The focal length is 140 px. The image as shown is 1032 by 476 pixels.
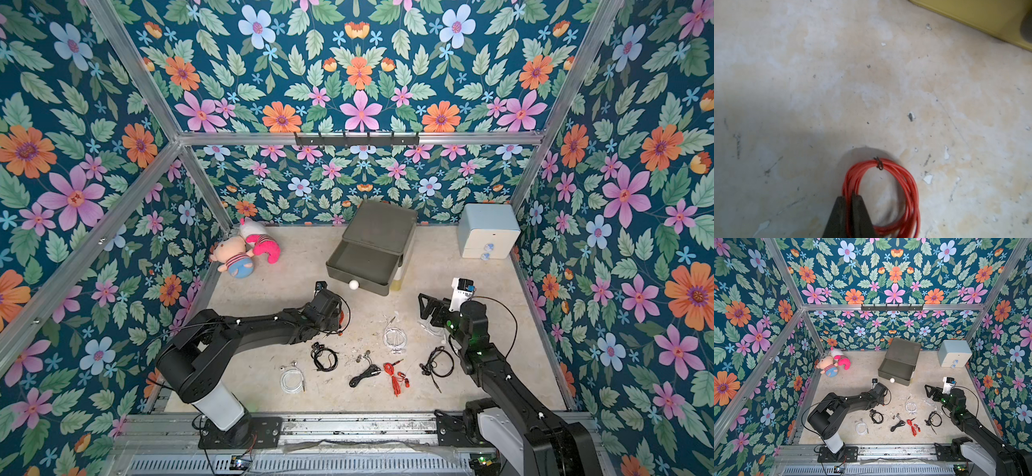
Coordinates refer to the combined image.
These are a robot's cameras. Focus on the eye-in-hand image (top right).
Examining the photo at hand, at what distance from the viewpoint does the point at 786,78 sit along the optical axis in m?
0.10

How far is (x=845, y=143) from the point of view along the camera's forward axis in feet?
0.34

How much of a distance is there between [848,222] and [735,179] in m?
0.08

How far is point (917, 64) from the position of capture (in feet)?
0.43

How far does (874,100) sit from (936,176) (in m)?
0.07

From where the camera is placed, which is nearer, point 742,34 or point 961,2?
point 742,34

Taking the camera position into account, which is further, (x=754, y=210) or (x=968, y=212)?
(x=968, y=212)

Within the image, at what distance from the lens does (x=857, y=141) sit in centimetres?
10.7

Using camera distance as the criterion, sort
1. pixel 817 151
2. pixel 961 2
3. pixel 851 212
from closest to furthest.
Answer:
pixel 851 212, pixel 817 151, pixel 961 2

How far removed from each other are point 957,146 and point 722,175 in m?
0.17

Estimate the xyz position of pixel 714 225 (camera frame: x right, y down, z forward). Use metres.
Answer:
(-0.102, 0.065, 0.075)

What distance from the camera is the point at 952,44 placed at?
5.67 inches

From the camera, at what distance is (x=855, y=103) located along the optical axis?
0.11m

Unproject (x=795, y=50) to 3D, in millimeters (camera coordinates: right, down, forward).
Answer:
(-63, -52, 108)

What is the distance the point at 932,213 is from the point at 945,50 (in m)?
0.13

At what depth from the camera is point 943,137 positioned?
125 mm

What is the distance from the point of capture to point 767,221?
0.08 m
